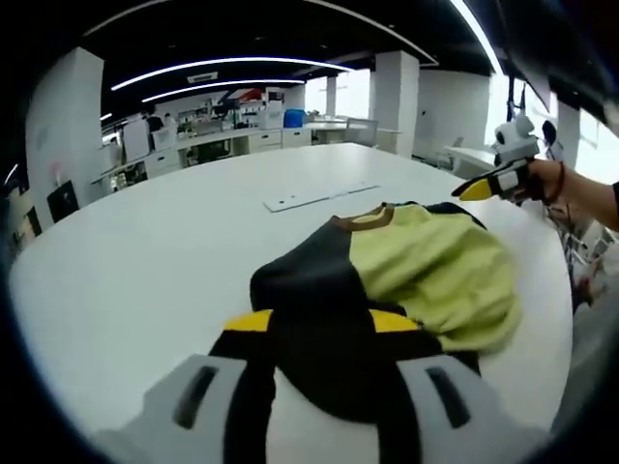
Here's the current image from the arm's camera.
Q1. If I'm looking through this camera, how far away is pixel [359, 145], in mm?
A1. 1084 millimeters

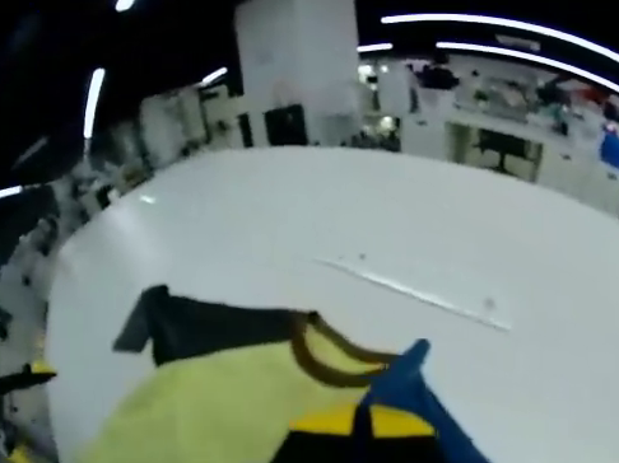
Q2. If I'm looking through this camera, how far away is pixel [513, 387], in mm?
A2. 176 millimeters

